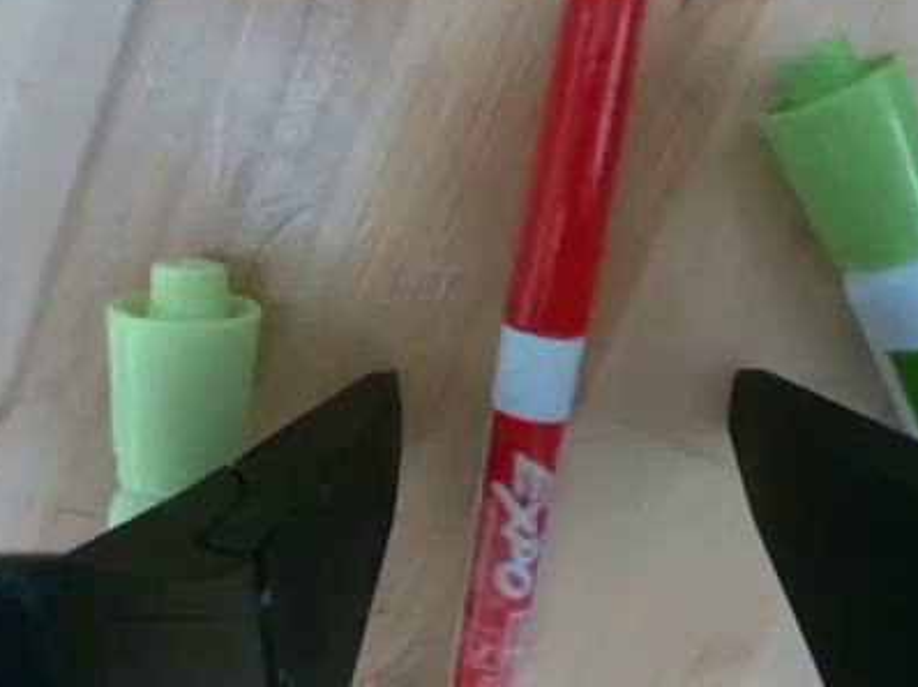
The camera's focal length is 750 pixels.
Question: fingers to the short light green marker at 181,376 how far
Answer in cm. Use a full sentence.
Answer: Right now, the short light green marker at 181,376 is 5.4 centimeters from the gripper tips.

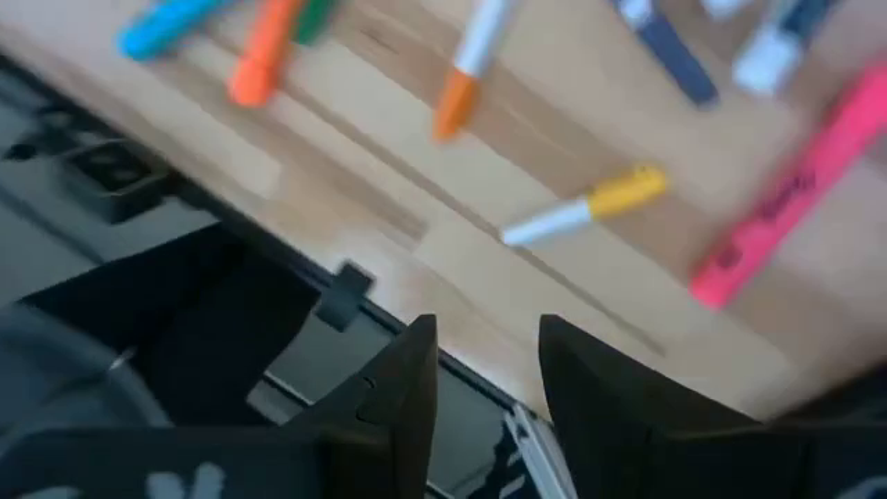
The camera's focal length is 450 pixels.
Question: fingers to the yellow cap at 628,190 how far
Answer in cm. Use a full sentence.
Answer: Right now, the yellow cap at 628,190 is 14.4 centimeters from the gripper tips.

